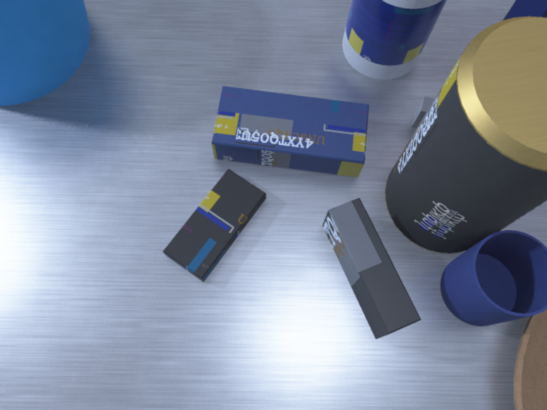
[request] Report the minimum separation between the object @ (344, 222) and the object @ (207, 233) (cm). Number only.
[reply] 3.6
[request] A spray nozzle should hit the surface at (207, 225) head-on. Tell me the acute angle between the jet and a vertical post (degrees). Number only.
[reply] 0
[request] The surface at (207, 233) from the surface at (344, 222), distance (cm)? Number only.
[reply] 7.5
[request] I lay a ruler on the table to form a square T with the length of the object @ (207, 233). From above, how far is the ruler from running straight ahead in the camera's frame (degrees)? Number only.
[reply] 55
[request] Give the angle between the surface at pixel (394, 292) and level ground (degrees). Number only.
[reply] 0
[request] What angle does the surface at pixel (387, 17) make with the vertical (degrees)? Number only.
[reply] 0
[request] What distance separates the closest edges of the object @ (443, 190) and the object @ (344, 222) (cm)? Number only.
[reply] 1.9
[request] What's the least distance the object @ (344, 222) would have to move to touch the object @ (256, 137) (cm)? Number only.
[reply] 2.4
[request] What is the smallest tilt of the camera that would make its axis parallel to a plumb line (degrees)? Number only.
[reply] 20
